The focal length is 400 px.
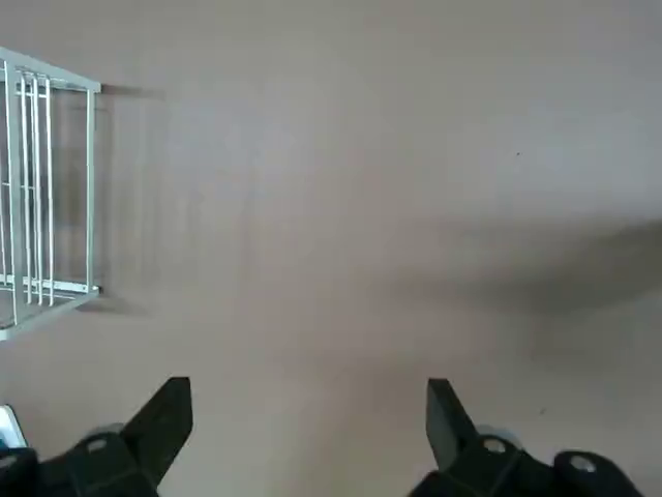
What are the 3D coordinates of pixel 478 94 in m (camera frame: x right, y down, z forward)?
(0.197, -0.216, 0.541)

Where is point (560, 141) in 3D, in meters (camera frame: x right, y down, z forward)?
(0.311, -0.155, 0.546)

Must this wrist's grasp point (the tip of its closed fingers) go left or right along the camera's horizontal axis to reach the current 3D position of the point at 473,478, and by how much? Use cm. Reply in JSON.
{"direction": "right", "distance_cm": 3.8}

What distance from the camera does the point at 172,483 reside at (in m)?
0.68

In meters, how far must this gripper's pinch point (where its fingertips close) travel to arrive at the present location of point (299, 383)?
0.50

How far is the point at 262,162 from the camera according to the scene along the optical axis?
575 mm

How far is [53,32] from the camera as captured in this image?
55.7 centimetres

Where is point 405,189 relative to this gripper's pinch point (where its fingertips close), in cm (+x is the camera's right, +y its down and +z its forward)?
(11.2, -14.2, 41.4)

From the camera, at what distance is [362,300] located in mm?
603

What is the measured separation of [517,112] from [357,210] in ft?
0.84

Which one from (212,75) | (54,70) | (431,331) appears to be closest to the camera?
(54,70)

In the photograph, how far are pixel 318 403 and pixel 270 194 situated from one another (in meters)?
0.34

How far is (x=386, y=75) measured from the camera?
544mm

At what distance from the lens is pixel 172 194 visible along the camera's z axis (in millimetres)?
590

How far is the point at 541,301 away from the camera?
58.8 centimetres

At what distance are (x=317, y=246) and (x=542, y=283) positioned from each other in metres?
0.33

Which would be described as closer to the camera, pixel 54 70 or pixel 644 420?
pixel 54 70

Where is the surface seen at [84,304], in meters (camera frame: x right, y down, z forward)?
(-0.394, 0.080, 0.631)

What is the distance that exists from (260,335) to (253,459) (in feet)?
0.72

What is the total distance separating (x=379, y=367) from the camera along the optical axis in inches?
24.45

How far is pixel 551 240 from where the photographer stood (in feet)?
1.87

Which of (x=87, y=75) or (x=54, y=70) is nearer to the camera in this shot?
(x=54, y=70)

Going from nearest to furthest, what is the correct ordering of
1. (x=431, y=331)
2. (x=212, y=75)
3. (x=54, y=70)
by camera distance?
(x=54, y=70), (x=212, y=75), (x=431, y=331)

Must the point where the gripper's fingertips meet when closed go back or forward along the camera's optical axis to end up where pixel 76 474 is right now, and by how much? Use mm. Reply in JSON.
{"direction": "back", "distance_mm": 70}

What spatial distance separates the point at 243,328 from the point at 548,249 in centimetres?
46.7

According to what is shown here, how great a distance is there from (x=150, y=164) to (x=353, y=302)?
362 mm

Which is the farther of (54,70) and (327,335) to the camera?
(327,335)
